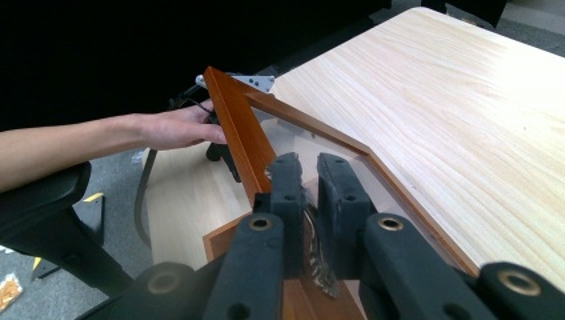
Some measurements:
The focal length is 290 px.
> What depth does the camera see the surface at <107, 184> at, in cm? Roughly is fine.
155 cm.
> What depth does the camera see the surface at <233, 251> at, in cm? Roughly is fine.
6 cm.
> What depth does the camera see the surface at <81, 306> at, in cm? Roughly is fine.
111 cm.
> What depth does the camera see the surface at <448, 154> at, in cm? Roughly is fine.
35 cm.
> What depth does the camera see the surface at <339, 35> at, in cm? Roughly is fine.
131 cm.
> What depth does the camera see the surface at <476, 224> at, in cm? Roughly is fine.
29 cm.
